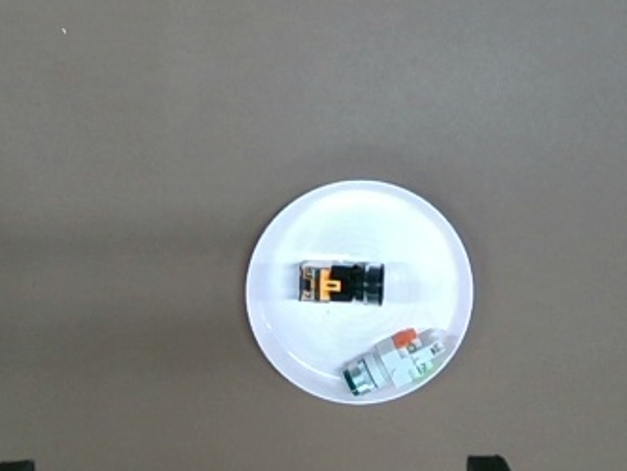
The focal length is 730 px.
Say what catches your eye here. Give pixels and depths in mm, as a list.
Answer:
- white plate (279, 259): 604 mm
- orange switch (343, 283): 573 mm

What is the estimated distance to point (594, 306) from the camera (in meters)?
0.61

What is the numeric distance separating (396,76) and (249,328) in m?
0.24

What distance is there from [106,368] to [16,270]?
0.11 m

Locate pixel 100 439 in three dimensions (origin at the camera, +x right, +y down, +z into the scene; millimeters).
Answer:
(-182, 175, 626)

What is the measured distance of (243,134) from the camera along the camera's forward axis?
1.954 ft

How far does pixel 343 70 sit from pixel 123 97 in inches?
7.15

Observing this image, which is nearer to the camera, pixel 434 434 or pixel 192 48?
pixel 192 48

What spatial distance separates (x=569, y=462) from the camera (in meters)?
0.63

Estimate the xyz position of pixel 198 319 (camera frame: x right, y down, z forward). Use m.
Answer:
(-0.097, 0.070, 0.614)

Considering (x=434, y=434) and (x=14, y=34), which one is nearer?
(x=14, y=34)

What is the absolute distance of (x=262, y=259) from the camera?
598 millimetres

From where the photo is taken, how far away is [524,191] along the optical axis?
1.974 ft

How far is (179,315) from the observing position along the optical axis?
614mm

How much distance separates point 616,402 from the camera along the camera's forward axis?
623 mm

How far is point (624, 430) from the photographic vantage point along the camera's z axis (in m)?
0.63

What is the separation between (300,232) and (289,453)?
19.0cm
